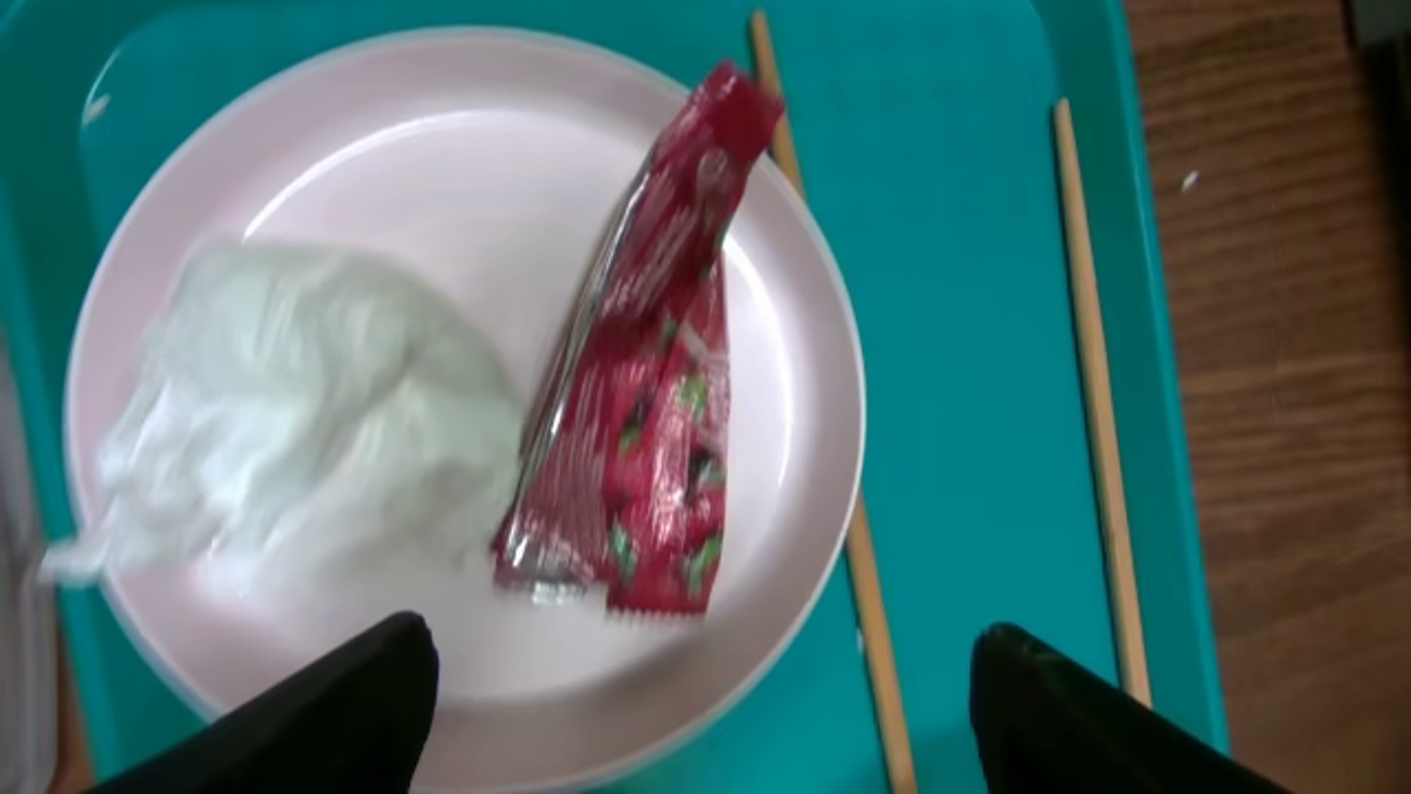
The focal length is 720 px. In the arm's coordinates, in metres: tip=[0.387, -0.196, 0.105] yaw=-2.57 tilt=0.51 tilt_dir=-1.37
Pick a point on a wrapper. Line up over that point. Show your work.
Wrapper: pixel (614, 521)
Going straight down, the gripper lands at: (632, 538)
Gap right in the image ≈ -0.005 m
Gap up in the image ≈ 0.005 m
Image right, in the arm's axes = (cos(yaw), sin(yaw)) = (cos(-2.57), sin(-2.57)) = (-0.841, -0.541)
Image up, in the arm's axes = (-sin(yaw), cos(yaw)) = (0.541, -0.841)
Move = gap right * image right + gap up * image up = -0.005 * (-0.841, -0.541) + 0.005 * (0.541, -0.841) = (0.007, -0.001) m
Goal = tip + move = (0.387, -0.196) + (0.007, -0.001) = (0.394, -0.197) m
Length of the move = sqrt(0.007^2 + (-0.001)^2) = 0.007 m
Lined up to begin with (within 0.02 m)? 0.007 < 0.02, so yes
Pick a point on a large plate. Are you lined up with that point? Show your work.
Large plate: pixel (437, 151)
Going straight down, the gripper lands at: (632, 538)
Gap right in the image ≈ -0.050 m
Gap up in the image ≈ 0.099 m
Image right, in the arm's axes = (cos(yaw), sin(yaw)) = (cos(-2.57), sin(-2.57)) = (-0.841, -0.541)
Image up, in the arm's axes = (-sin(yaw), cos(yaw)) = (0.541, -0.841)
Move = gap right * image right + gap up * image up = -0.050 * (-0.841, -0.541) + 0.099 * (0.541, -0.841) = (0.096, -0.056) m
Goal = tip + move = (0.387, -0.196) + (0.096, -0.056) = (0.483, -0.252) m
Length of the move = sqrt(0.096^2 + (-0.056)^2) = 0.111 m
Lined up (within 0.02 m)? 0.111 >= 0.02, so no
